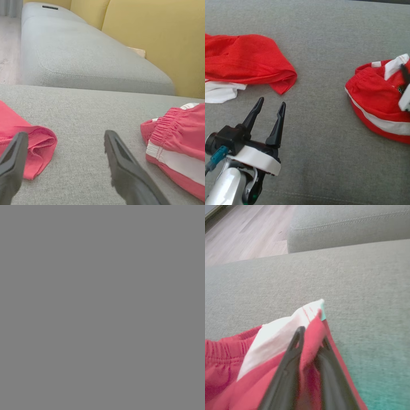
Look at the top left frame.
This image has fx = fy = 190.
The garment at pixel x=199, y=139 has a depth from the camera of 23.6 centimeters.
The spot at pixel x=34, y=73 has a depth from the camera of 65.1 centimeters.
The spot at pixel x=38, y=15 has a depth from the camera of 145.1 centimeters.
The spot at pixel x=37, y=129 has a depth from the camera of 21.3 centimeters.
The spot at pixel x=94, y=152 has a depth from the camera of 25.4 centimeters.
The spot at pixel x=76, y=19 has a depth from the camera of 170.2 centimeters.
